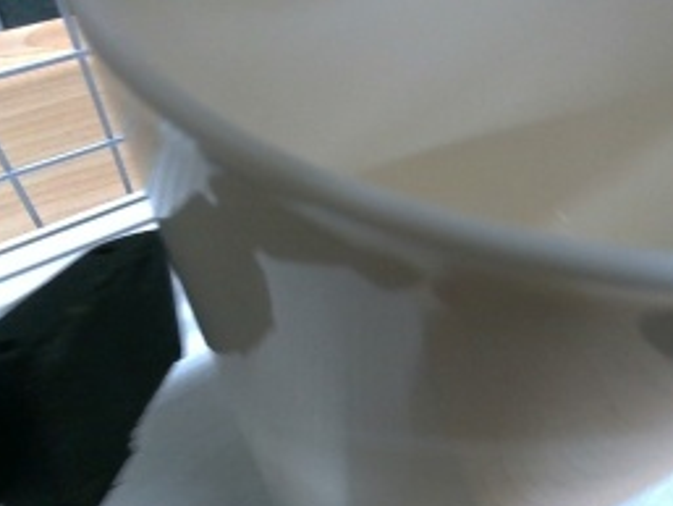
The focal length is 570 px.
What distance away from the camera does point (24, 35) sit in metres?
0.255

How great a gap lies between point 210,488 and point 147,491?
13 millimetres

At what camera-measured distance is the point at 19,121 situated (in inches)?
8.54

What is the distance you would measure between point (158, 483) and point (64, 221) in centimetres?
8.4

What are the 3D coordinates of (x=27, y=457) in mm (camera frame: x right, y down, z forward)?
(-34, 22, 64)

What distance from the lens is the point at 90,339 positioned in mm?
71

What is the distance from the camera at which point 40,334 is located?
6.6cm

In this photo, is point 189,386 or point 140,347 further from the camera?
point 189,386

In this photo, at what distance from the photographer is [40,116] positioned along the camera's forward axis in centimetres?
21.8

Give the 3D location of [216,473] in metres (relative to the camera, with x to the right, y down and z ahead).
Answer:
(-0.027, 0.050, 0.130)

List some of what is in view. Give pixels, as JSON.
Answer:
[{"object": "paper cup", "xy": [514, 350]}]

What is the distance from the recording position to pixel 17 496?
0.216 ft

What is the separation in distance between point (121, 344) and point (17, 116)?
0.176m

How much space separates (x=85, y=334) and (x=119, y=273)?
1.1cm

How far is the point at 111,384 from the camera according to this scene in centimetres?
7.6

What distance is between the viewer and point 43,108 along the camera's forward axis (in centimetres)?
22.1
